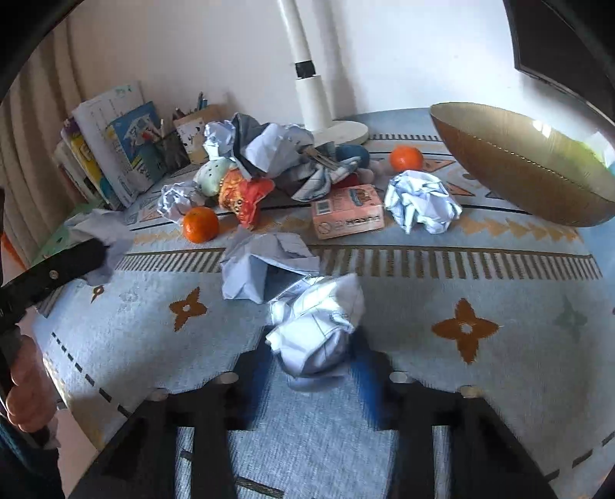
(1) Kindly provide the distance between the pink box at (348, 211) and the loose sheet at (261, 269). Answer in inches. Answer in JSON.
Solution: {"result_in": 3.1}
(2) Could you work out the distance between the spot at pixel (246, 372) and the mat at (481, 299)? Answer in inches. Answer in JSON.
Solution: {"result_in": 5.6}
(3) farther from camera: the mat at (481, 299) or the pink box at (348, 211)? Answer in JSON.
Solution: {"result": "pink box"}
